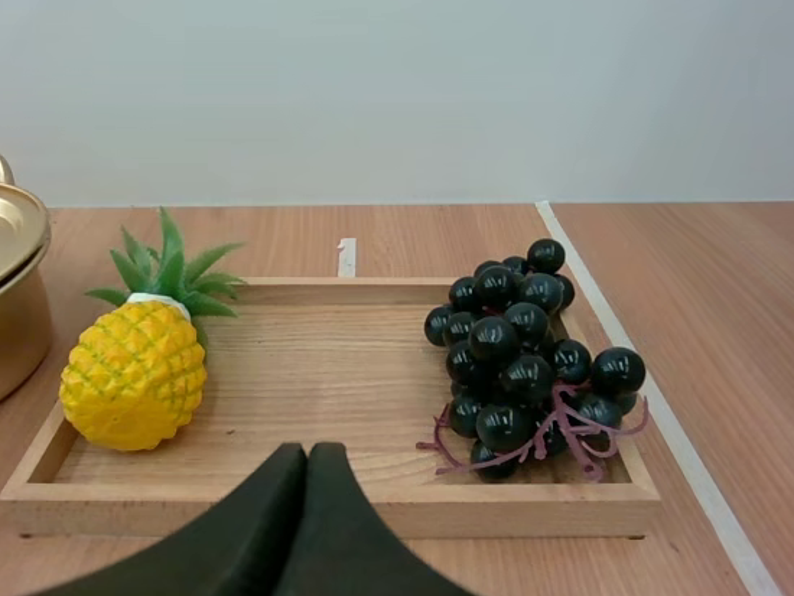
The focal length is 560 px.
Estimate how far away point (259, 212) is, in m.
0.464
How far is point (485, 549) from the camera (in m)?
0.223
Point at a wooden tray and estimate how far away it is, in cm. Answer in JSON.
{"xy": [326, 360], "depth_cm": 30.4}
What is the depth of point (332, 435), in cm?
26.1
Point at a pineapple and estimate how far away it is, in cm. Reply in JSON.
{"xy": [133, 375], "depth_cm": 22.1}
